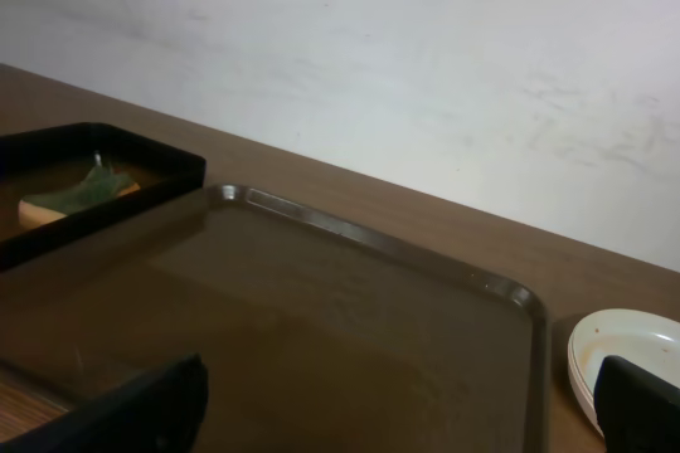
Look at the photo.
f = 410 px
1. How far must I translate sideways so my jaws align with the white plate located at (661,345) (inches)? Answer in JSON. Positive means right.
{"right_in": 10.2}
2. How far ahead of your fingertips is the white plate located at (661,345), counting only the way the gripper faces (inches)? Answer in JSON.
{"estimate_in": 9.7}
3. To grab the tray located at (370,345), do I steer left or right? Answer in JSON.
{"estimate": "left"}
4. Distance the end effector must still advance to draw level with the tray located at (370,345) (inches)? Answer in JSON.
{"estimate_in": 7.8}
